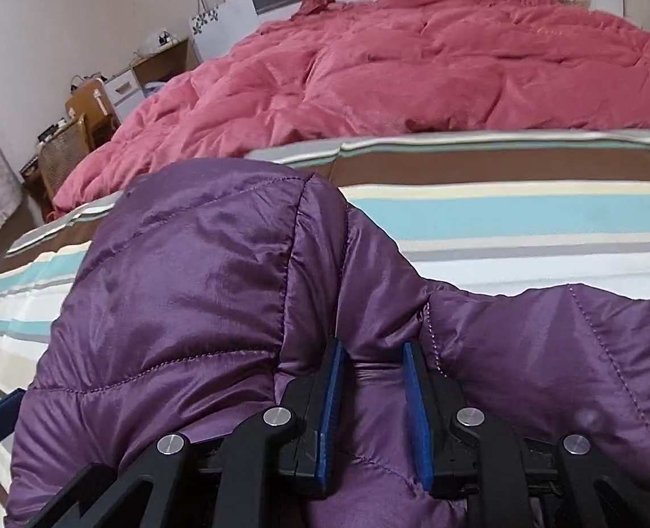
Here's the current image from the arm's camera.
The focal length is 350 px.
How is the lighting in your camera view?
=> Fairly soft indoor lighting
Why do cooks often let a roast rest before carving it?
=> Resting lets the juices settle back through the meat, so less runs out when it is cut.
Would you say the point at 301,329 lies more than 8.2 inches from where the camera is?
=> no
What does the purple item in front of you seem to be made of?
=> It seems to be made of a shiny, padded synthetic fabric, such as nylon.
Tell me how much more distant the point at 329,29 is than the jacket at pixel 191,283. Roughly is fine. Answer in a sentence.
=> The camera's distance to the point at 329,29 is greater than its distance to the jacket at pixel 191,283 by 37 inches.
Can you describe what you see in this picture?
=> A purple quilted garment lies on a striped bed in front of my gripper, with a rumpled pinkish-red comforter and some furniture behind it.
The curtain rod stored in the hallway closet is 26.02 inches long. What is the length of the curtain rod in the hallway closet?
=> The curtain rod is 26.02 inches long.
